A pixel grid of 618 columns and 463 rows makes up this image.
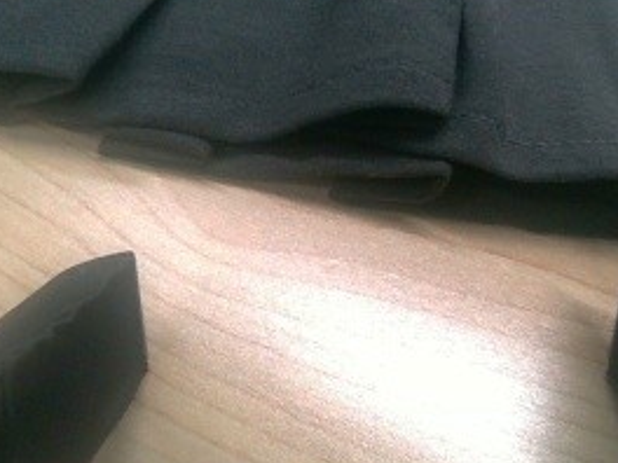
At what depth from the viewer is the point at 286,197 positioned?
4.63 inches

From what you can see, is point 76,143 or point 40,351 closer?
point 40,351

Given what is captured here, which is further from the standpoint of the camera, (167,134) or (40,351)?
(167,134)

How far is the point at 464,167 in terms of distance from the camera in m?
0.107

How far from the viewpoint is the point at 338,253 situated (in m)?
0.113

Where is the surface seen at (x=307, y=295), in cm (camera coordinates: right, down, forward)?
(0.0, 1.4, 10.8)

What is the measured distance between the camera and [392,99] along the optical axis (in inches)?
3.58

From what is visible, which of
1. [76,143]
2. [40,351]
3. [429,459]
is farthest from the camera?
[76,143]

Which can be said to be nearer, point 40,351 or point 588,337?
point 40,351

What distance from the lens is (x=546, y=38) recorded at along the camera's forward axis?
11.0cm

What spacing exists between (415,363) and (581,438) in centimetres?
3.3

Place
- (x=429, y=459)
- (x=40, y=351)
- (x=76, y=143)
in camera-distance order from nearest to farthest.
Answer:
(x=40, y=351) < (x=429, y=459) < (x=76, y=143)

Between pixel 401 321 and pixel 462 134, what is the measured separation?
39 millimetres

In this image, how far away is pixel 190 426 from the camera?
0.318 feet

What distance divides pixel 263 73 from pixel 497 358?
76 mm

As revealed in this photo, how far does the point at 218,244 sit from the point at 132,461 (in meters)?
0.047

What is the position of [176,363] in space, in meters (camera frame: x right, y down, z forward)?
(-0.026, 0.027, 0.103)

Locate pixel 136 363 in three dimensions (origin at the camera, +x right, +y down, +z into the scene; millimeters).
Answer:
(-29, 22, 87)

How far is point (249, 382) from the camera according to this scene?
10.0 centimetres

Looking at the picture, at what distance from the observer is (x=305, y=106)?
0.099 metres

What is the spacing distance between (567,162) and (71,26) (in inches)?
4.18

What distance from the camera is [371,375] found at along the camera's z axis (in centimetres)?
9.9

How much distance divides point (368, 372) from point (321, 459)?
0.018 metres
